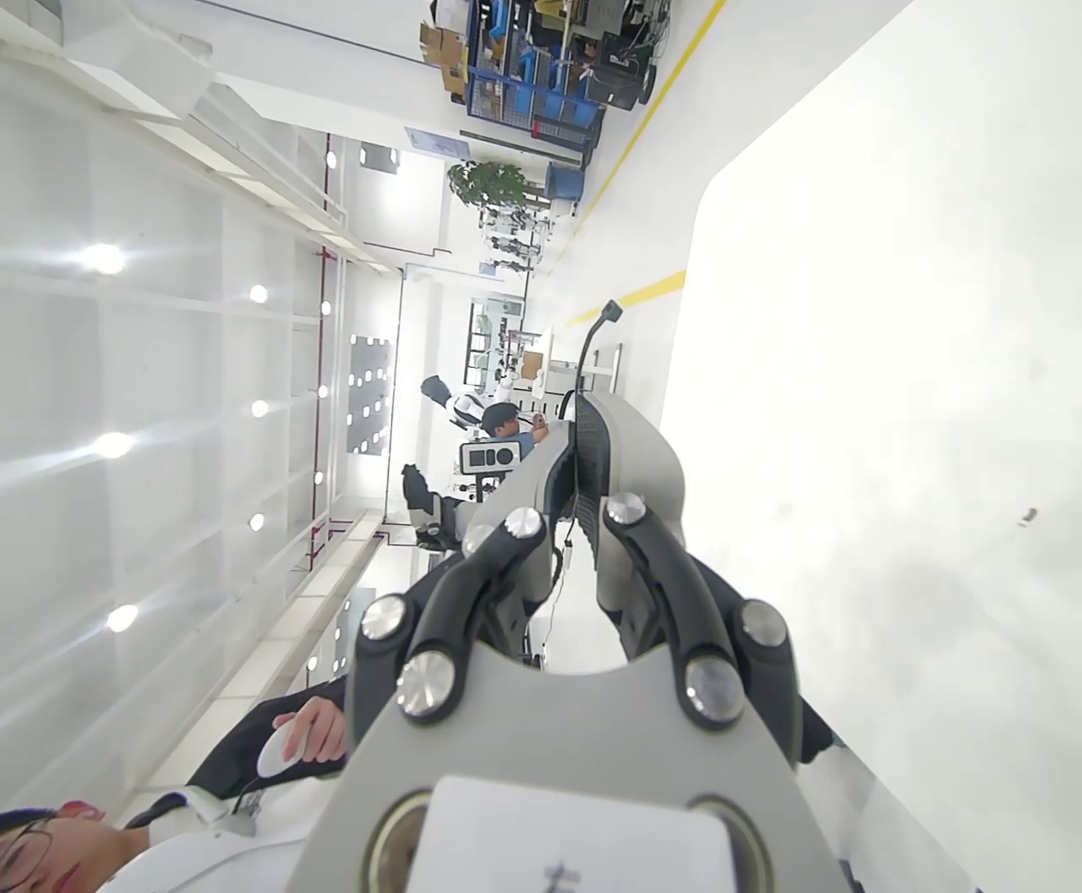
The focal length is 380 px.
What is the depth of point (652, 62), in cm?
302.6
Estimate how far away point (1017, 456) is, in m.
0.214
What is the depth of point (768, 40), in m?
1.628
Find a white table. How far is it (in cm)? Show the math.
Location: (845, 254)
Edges: (872, 38), (872, 769)
Size in the image = 769 - 38 = 731 px
Actual size ≈ 59.8 cm
Depth = focal length × actual size / size in the image = 380 × 59.8 / 731 = 31.1 cm
